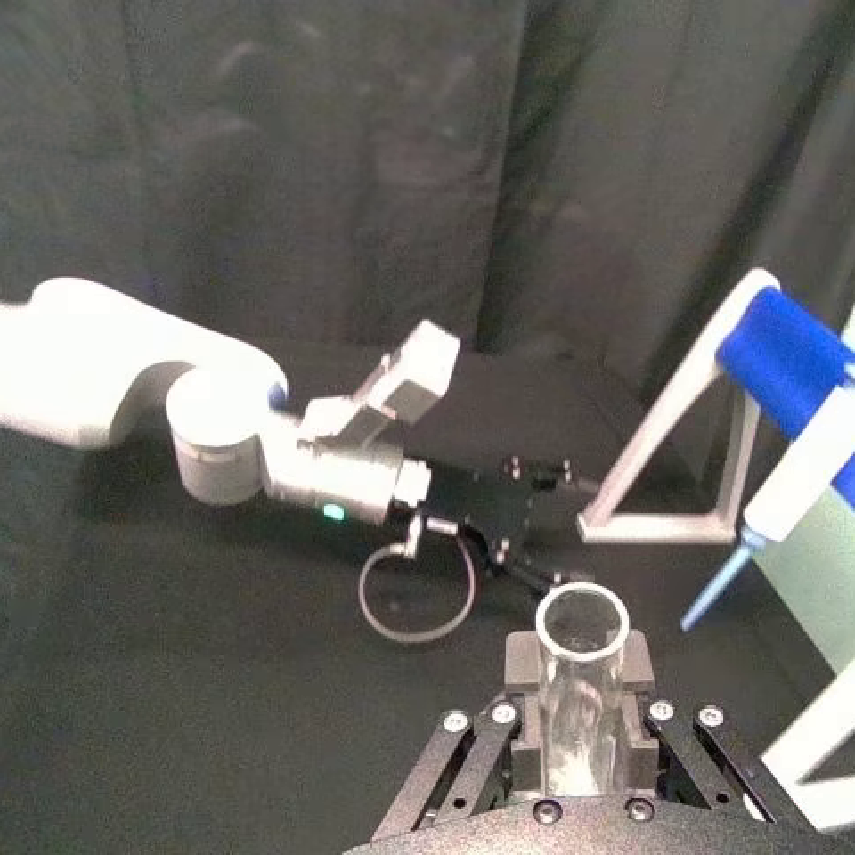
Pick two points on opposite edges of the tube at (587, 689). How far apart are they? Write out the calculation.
Actual size ≈ 1.9 cm
Edge pixels: (540, 689), (622, 689)
Size in pixels = 622 - 540 = 82 px
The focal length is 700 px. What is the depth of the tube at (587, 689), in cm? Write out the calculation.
Distance from the camera = focal length * actual size / size in pixels = 700 * 1.9 / 82 = 16.2 cm
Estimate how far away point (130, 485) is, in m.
0.588
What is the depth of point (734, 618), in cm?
62.0
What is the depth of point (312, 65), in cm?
69.3
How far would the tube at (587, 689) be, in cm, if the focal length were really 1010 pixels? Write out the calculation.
Distance from the camera = focal length * actual size / size in pixels = 1010 * 1.9 / 82 = 23.4 cm
